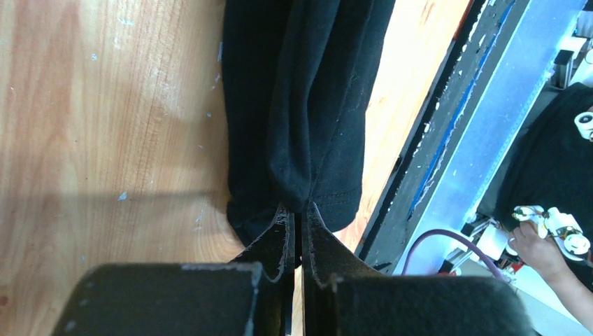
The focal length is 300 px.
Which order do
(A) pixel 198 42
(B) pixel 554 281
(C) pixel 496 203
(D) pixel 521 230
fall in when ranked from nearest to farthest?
(A) pixel 198 42, (B) pixel 554 281, (D) pixel 521 230, (C) pixel 496 203

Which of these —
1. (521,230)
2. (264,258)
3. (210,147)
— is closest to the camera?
(264,258)

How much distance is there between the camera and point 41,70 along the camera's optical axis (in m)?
0.086

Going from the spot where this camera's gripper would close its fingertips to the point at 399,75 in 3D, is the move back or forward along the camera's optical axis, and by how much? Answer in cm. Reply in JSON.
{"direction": "forward", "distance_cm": 7.8}

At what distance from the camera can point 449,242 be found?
2.320 feet

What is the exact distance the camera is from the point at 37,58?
0.277 feet

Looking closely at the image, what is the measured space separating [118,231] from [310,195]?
0.277 ft

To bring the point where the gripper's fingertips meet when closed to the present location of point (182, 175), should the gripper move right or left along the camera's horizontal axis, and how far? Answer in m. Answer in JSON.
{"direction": "left", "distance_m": 0.052}

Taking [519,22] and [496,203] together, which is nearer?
[519,22]

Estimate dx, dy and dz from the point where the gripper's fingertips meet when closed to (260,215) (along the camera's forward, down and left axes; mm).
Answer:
(0, 5, 19)

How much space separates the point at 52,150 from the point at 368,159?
0.670 ft

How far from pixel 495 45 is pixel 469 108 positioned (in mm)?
72

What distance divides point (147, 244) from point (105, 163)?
45 mm

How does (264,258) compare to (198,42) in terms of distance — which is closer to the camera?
(264,258)

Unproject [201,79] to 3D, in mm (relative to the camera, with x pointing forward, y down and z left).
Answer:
(121, -37, 40)

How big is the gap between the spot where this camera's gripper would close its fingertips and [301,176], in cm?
2.4

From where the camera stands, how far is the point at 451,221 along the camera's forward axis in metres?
0.606

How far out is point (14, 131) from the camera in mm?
88

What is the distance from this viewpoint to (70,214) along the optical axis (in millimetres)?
108

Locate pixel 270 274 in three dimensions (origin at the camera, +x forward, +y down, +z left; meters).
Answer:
(0.067, 0.023, 0.007)

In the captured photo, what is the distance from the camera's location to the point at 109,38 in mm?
94

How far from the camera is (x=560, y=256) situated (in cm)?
69.3

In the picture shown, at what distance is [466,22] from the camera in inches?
11.11

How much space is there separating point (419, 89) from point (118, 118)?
23.4 cm

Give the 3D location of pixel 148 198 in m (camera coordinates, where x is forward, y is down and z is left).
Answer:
(0.127, 0.012, 0.065)

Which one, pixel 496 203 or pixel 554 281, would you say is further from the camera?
pixel 496 203

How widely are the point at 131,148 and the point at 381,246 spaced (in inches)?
12.45
